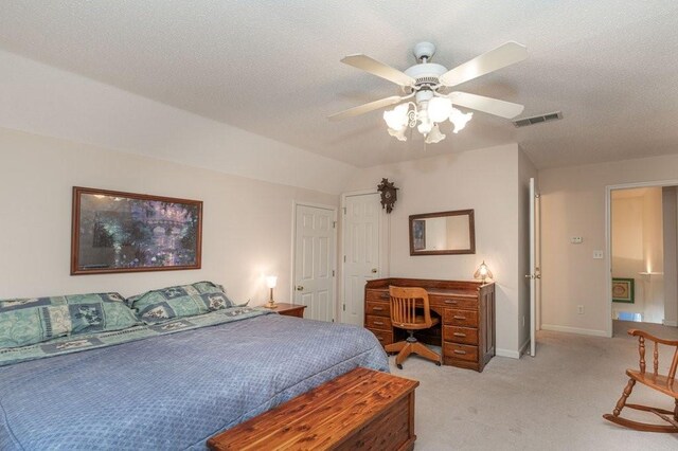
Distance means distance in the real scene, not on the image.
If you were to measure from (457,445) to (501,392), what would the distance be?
1.04 m

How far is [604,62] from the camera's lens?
2.29 metres

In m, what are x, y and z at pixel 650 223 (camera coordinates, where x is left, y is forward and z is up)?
(-5.45, 6.50, 0.03)

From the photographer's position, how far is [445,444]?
2.38m

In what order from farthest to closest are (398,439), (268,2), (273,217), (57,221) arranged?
(273,217)
(57,221)
(398,439)
(268,2)

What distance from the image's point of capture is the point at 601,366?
3834mm

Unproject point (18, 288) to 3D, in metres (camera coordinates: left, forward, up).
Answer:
(2.21, 2.57, -0.44)

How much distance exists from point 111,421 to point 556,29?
2.65 m

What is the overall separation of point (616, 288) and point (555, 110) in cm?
558

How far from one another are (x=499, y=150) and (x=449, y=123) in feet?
3.68

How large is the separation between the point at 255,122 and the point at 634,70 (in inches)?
113

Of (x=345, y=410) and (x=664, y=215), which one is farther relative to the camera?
(x=664, y=215)

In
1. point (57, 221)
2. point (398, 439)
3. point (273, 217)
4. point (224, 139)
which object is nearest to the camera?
point (398, 439)

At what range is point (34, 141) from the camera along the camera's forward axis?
266cm

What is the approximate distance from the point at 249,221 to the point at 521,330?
133 inches

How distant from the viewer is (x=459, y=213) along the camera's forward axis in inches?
179

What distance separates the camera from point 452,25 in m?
1.89

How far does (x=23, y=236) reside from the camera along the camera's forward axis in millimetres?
2598

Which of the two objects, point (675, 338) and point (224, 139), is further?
point (675, 338)

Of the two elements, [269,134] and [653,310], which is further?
[653,310]

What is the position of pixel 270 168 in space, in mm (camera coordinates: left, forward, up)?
(803, 4367, 666)

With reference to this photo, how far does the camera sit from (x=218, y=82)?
260cm

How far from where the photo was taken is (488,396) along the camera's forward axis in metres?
3.10
